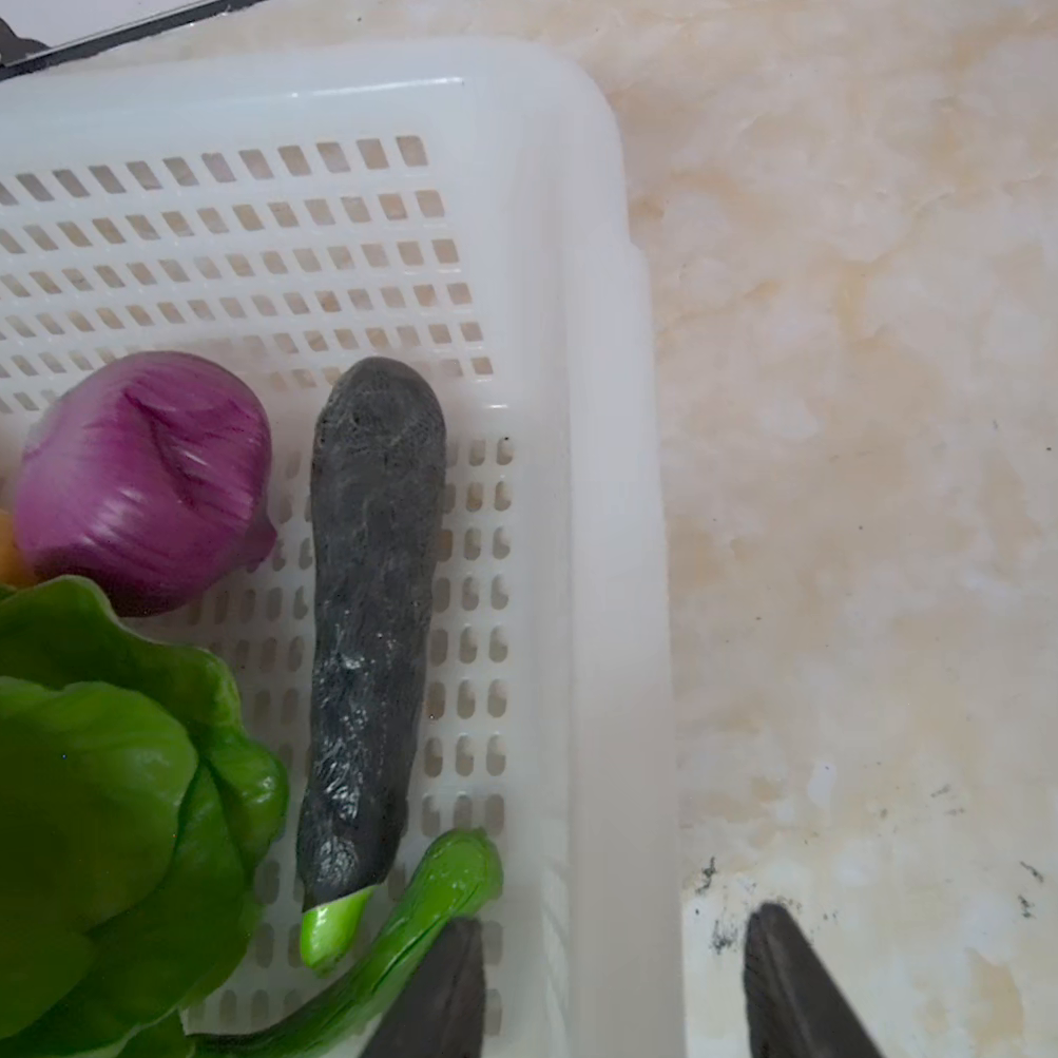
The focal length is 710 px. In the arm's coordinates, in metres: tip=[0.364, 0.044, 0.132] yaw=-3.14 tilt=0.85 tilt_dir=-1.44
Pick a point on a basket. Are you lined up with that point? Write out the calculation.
Basket: at (293, 215)
Spot straight below the gripper: (618, 933)
Gap right in the image ≈ -0.095 m
Gap up in the image ≈ 0.168 m
Image right, in the arm's axes = (cos(yaw), sin(yaw)) = (cos(-3.14), sin(-3.14)) = (-1.000, -0.002)
Image up, in the arm's axes = (-sin(yaw), cos(yaw)) = (0.002, -1.000)
Move = gap right · image right + gap up · image up = -0.095 · (-1.000, -0.002) + 0.168 · (0.002, -1.000) = (0.095, -0.168) m
New position = tip + move = (0.364, 0.044) + (0.095, -0.168) = (0.459, -0.124) m
Length of the move = √(0.095² + (-0.168)²) = 0.193 m
Lined up (within 0.02 m)? 0.193 ≥ 0.02, so no
